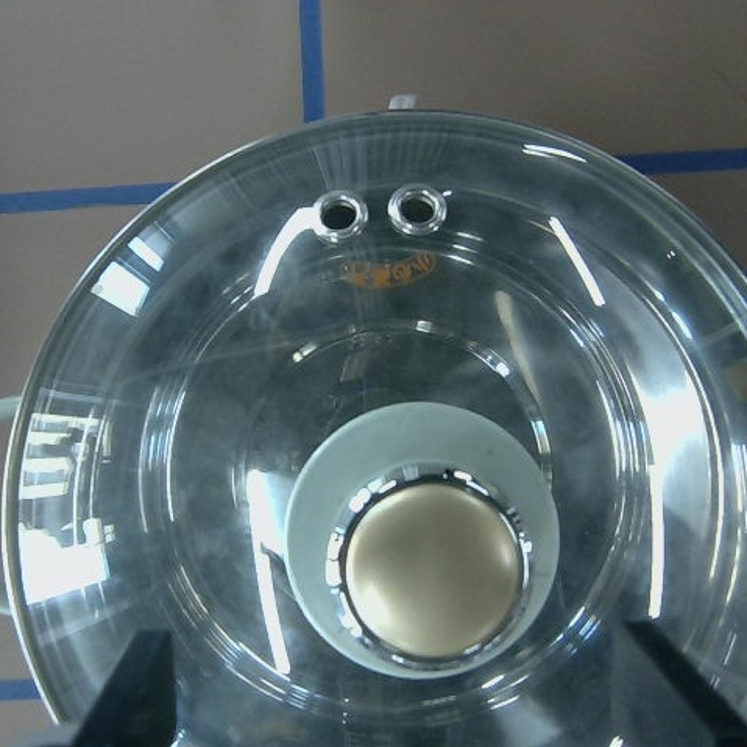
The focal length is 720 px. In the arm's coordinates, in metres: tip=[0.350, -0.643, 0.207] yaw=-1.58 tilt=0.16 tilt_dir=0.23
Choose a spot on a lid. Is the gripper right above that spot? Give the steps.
Lid: at (415, 404)
Spot straight below the gripper: (388, 640)
Offset right in the picture ≈ 0.009 m
Offset up in the picture ≈ 0.052 m
Picture right, in the arm's axes = (cos(yaw), sin(yaw)) = (cos(-1.58), sin(-1.58)) = (-0.009, -1.000)
Picture up, in the arm's axes = (-sin(yaw), cos(yaw)) = (1.000, -0.009)
Move = offset right * picture right + offset up * picture up = 0.009 * (-0.009, -1.000) + 0.052 * (1.000, -0.009) = (0.052, -0.009) m
New position = tip + move = (0.350, -0.643) + (0.052, -0.009) = (0.402, -0.652) m
Distance to move = sqrt(0.052^2 + (-0.009)^2) = 0.053 m
Lined up (within 0.02 m)? 0.053 >= 0.02, so no
